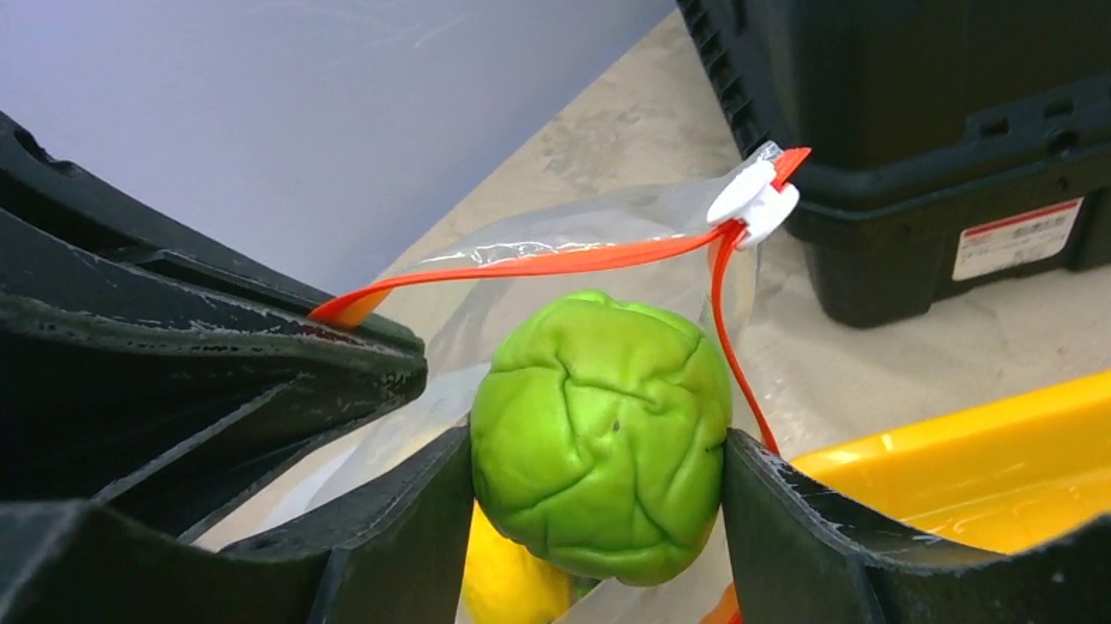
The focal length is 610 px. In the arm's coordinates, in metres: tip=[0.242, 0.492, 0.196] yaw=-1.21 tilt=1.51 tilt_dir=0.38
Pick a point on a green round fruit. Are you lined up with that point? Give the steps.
Green round fruit: at (602, 434)
Going straight down, the gripper lands at: (598, 444)
Offset right in the picture: about 0.007 m
Offset up in the picture: about -0.010 m
Picture right, in the arm's axes = (cos(yaw), sin(yaw)) = (cos(-1.21), sin(-1.21)) = (0.353, -0.936)
Picture up, in the arm's axes = (-sin(yaw), cos(yaw)) = (0.936, 0.353)
Move = offset right * picture right + offset up * picture up = 0.007 * (0.353, -0.936) + (-0.010) * (0.936, 0.353) = (-0.007, -0.010) m
New position = tip + move = (0.242, 0.492) + (-0.007, -0.010) = (0.235, 0.482) m
Distance to move = sqrt((-0.007)^2 + (-0.010)^2) = 0.012 m
Lined up (within 0.02 m)? 0.012 < 0.02, so yes
